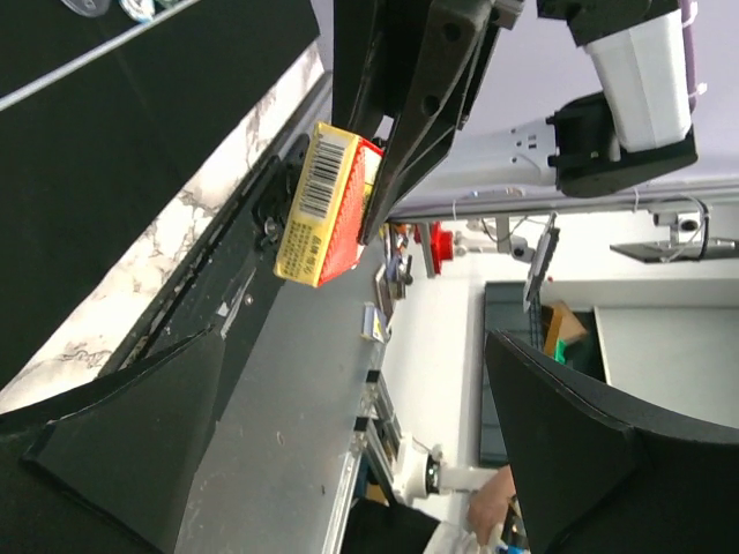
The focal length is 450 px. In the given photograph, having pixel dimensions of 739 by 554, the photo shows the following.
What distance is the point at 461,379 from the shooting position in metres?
2.667

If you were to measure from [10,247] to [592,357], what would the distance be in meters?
3.318

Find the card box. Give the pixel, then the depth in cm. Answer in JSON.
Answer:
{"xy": [318, 208], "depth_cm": 18.6}

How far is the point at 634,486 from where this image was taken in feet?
0.217

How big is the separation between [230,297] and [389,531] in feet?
2.553

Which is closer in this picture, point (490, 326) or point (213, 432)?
point (213, 432)

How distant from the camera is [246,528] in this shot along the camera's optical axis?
510 millimetres

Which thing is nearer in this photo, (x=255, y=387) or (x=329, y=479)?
(x=255, y=387)

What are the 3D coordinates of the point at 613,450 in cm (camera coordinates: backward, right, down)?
(-7.1, 3.8, 2.7)

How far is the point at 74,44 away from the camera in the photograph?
0.313m

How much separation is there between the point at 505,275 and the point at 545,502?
3168 mm

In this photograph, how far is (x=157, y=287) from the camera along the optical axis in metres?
0.388

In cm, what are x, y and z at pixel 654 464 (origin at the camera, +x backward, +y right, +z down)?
(-6.1, 3.9, 2.5)

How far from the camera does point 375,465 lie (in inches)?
37.55

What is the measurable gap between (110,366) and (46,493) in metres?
0.312

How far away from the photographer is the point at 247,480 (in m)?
0.514

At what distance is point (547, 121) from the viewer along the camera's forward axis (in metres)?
0.468

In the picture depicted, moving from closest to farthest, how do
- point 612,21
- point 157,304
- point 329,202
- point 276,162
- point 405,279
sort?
point 329,202, point 612,21, point 157,304, point 276,162, point 405,279
